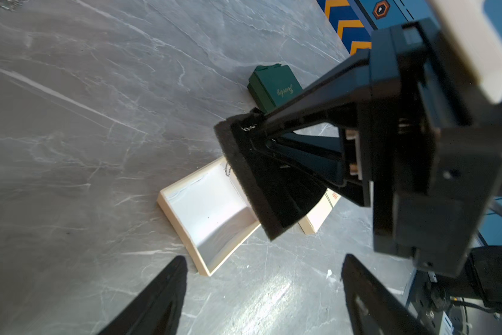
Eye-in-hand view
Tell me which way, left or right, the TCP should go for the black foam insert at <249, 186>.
left

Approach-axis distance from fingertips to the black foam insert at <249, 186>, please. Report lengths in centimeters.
4.1 cm

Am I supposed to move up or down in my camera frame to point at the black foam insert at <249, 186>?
up

